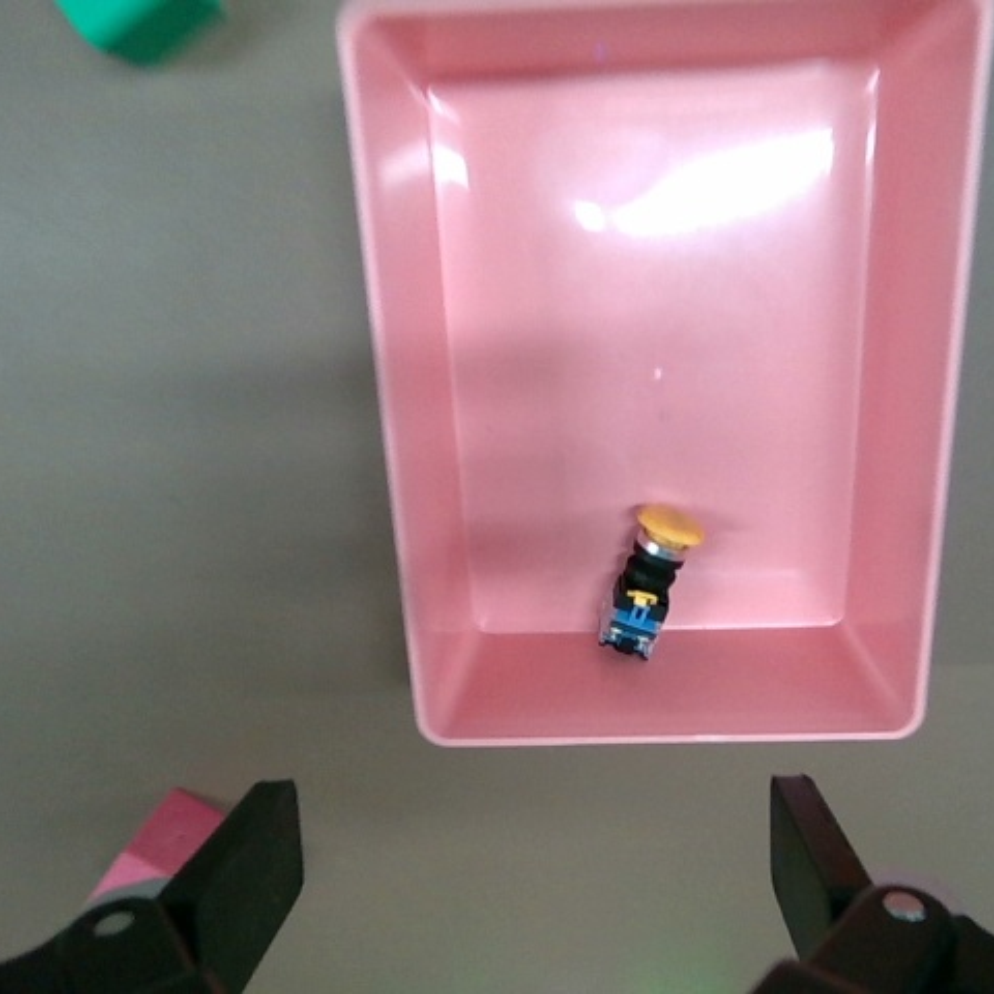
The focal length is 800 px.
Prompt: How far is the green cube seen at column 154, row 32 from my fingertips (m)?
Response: 0.391 m.

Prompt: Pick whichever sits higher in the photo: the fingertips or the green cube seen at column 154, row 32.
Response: The green cube seen at column 154, row 32.

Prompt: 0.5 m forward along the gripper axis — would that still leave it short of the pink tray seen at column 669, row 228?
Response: No.

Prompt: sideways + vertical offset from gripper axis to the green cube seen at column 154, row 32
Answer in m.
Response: 0.187 m left; 0.251 m up.

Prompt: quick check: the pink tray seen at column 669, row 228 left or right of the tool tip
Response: Right.

